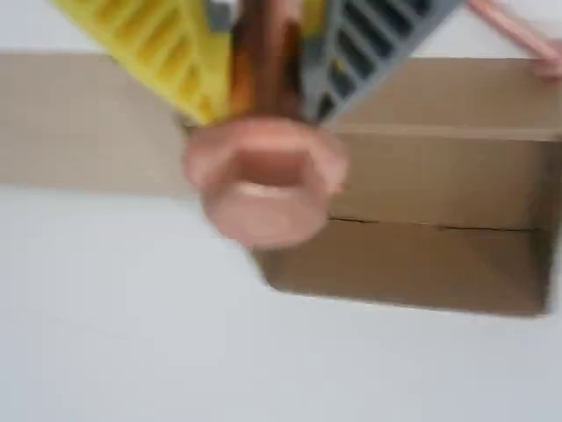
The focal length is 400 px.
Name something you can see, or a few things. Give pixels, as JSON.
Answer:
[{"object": "copper flange-headed bolt", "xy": [264, 180]}]

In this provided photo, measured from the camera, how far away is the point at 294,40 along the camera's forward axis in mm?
84

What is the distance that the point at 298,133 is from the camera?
72 mm

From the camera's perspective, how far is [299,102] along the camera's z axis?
0.083 meters
